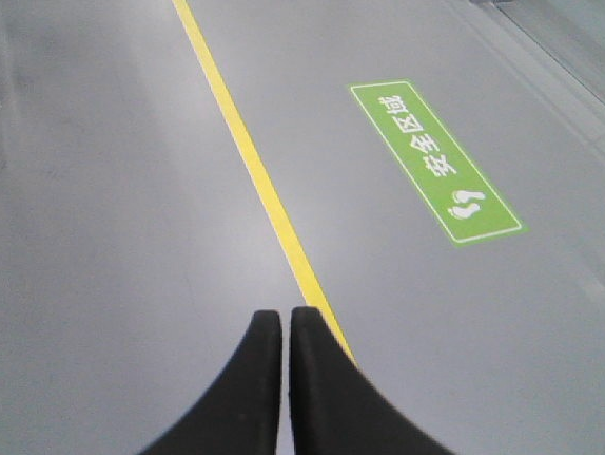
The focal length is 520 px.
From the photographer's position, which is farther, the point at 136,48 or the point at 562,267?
the point at 136,48

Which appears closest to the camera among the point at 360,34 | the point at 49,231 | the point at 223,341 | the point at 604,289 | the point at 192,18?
the point at 223,341

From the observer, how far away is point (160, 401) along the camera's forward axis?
1076 mm

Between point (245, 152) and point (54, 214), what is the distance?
1.877 ft

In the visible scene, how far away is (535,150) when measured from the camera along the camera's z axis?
1.92m

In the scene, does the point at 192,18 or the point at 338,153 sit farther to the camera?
the point at 192,18

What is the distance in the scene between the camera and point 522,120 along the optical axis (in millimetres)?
2029

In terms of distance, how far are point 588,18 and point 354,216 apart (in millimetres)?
1581

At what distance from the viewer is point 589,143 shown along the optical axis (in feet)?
6.65

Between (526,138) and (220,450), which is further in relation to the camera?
(526,138)

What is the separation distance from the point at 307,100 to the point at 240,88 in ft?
0.78

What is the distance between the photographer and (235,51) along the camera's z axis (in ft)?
6.34

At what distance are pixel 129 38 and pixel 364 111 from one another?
2.907 feet

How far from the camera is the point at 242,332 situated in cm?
120.8

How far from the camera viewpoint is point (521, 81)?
87.42 inches

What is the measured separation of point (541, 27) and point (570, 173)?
38.82 inches

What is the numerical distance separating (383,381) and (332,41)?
4.735 ft

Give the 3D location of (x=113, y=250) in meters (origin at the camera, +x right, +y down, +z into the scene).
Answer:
(-0.468, 0.057, 1.277)

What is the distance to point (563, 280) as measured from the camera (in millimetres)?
1529

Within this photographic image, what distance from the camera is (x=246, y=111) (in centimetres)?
172.1

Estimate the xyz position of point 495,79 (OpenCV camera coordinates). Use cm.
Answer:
(80.4, -61.6, 219.1)

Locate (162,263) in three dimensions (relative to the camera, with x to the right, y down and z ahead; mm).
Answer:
(-346, 89, 1283)

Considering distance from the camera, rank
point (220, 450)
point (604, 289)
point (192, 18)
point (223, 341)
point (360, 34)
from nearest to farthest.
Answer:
point (220, 450) < point (223, 341) < point (604, 289) < point (192, 18) < point (360, 34)
